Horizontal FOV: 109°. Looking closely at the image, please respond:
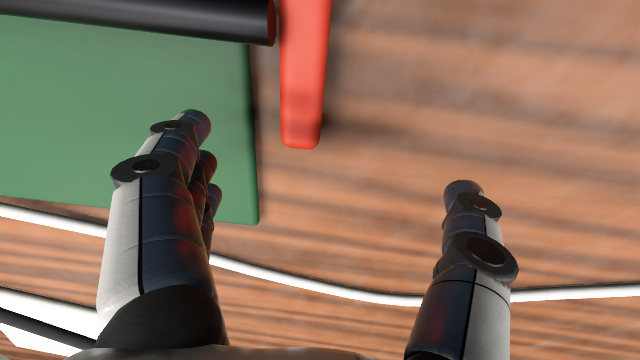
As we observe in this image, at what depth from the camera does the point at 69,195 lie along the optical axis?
0.270 meters

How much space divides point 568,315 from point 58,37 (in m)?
0.702

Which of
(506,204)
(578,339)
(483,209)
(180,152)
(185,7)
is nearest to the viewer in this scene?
(180,152)

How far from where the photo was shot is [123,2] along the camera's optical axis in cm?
13.5

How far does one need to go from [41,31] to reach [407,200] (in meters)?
0.350

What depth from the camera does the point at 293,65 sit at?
0.540 ft

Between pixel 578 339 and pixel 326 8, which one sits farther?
pixel 578 339

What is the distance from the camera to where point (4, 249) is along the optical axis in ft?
1.197

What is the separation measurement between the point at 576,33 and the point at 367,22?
15.1 cm

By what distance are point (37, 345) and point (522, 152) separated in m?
0.999

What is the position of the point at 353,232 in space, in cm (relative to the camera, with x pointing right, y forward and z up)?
(4.3, 29.5, -6.7)

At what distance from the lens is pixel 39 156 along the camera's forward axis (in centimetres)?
24.2

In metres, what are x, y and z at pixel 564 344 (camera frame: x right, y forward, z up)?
(0.441, 0.418, -0.297)

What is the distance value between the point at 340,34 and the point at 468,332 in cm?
19.3

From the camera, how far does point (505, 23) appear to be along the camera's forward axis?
0.168m

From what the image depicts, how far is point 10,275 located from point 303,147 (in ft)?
1.975

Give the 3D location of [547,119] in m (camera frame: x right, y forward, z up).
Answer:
(0.199, 0.203, 0.053)

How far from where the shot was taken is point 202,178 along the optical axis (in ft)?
0.369

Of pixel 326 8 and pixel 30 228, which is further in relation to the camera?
pixel 30 228

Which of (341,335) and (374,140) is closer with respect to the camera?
(374,140)

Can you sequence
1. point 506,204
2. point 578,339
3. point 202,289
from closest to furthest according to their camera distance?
1. point 202,289
2. point 506,204
3. point 578,339

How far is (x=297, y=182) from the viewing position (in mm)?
257

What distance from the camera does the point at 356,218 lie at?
28.1cm
